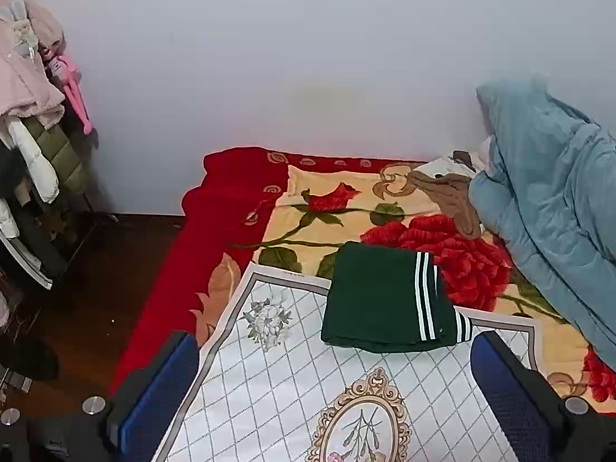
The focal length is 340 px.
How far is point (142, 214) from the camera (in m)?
1.673
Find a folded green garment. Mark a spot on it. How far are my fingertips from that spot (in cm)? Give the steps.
Where the fingertips would meet: pixel (334, 321), depth ≈ 13.1 cm
Folded green garment: pixel (386, 299), depth ≈ 84.9 cm
Forward = object depth - fingertip depth = 84.9 - 13.1 = 71.8 cm
Right of the fingertips ≈ 13.2 cm
Down from the fingertips ≈ 13.4 cm
Straight-line distance = √(forward² + right² + down²) = √(71.8² + 13.2² + 13.4²) = 74.2 cm
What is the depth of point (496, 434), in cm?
62.2
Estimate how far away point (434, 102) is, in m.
1.209
